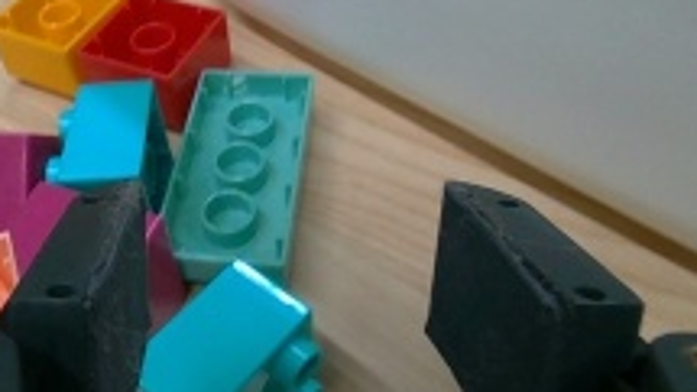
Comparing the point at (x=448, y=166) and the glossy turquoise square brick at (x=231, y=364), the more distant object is the point at (x=448, y=166).
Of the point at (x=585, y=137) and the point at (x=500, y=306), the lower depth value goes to the point at (x=500, y=306).
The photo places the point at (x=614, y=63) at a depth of 5.7 inches.
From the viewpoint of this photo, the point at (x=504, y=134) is 7.0 inches away.
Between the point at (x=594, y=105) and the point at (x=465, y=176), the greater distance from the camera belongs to the point at (x=465, y=176).
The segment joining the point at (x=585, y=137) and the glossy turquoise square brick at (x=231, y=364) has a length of 3.6 inches.
